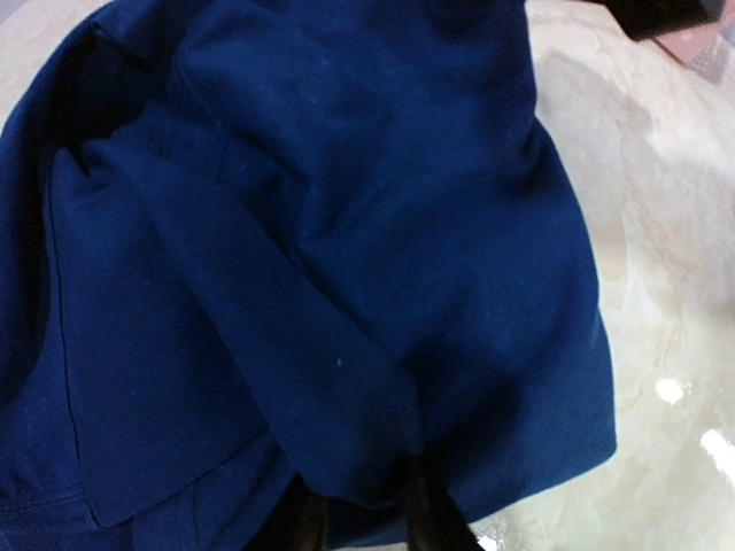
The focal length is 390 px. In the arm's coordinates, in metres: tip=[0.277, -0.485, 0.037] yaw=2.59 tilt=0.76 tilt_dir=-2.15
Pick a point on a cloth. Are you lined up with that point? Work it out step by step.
Cloth: at (296, 253)
Going straight down, the gripper lands at: (365, 471)
Gap right in the picture ≈ -0.021 m
Gap up in the picture ≈ 0.065 m
Picture right, in the arm's axes = (cos(yaw), sin(yaw)) = (cos(2.59), sin(2.59)) = (-0.852, 0.524)
Picture up, in the arm's axes = (-sin(yaw), cos(yaw)) = (-0.524, -0.852)
Move = gap right × picture right + gap up × picture up = -0.021 × (-0.852, 0.524) + 0.065 × (-0.524, -0.852) = (-0.016, -0.066) m
Goal = tip + move = (0.277, -0.485) + (-0.016, -0.066) = (0.261, -0.551) m
Distance to move = √((-0.016)² + (-0.066)²) = 0.068 m
Lined up (within 0.02 m)? 0.068 ≥ 0.02, so no
